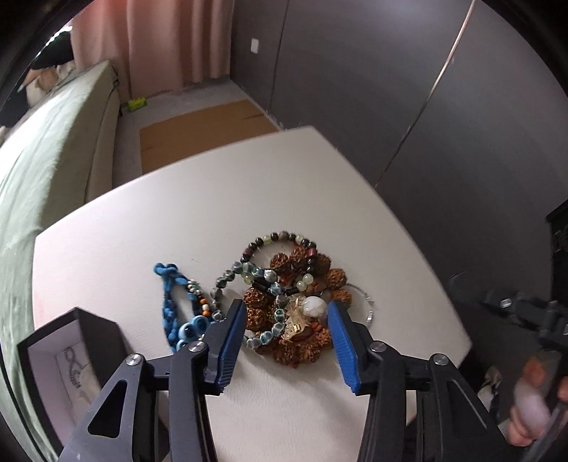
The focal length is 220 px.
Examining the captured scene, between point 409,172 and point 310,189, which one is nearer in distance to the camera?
point 310,189

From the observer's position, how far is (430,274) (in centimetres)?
19.7

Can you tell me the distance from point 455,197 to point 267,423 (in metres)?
0.581

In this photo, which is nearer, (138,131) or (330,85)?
(330,85)

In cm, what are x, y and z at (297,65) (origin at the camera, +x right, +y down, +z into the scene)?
(5.3, -69.8, 73.2)

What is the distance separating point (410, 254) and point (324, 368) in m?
0.147

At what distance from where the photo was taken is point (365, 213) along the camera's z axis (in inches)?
8.94

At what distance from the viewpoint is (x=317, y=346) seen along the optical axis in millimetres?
141

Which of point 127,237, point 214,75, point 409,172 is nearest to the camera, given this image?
point 127,237

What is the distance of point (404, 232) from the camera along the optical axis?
221 millimetres

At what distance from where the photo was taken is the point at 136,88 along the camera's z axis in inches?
39.12

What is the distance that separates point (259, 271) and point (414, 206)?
56.5 cm

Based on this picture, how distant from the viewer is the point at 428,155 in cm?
45.3

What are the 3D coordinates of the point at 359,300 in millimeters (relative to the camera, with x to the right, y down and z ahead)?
(66, 60, 178)

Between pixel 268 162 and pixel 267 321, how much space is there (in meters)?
0.175

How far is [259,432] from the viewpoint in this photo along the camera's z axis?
11.0 cm

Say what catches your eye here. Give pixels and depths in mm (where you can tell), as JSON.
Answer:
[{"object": "brown seed-bead bracelet", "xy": [302, 342]}, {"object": "blue knotted cord bracelet", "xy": [174, 303]}, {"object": "open black box", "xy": [67, 356]}, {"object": "white table", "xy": [213, 199], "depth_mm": 213}, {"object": "pale white stone", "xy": [315, 307], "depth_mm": 153}, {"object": "thin silver hoop", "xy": [368, 306]}]

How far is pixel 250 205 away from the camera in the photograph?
21.4 centimetres
